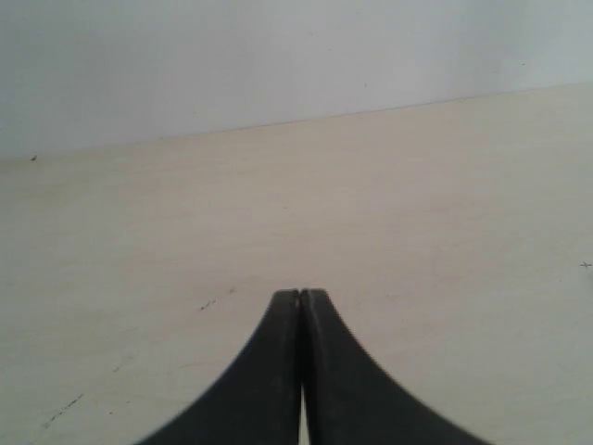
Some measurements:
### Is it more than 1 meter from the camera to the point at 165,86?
no

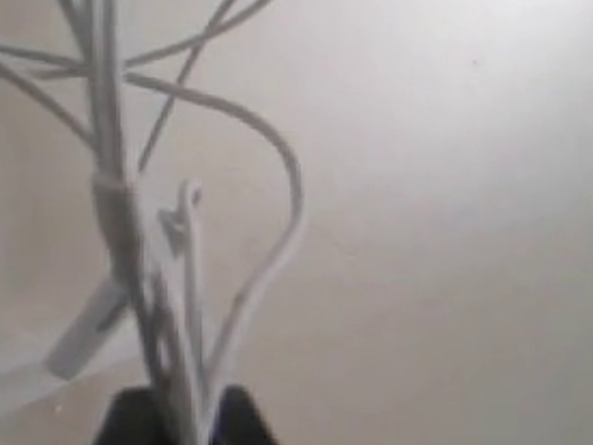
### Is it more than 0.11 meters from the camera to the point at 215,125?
yes

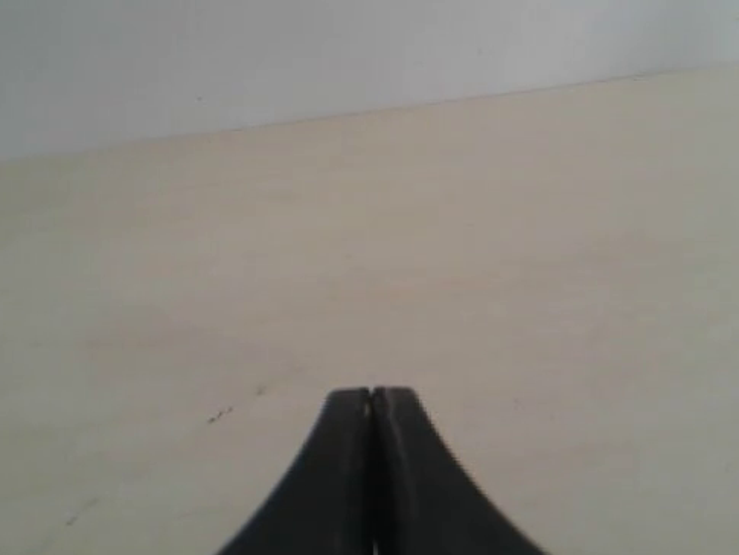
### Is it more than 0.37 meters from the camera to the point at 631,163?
yes

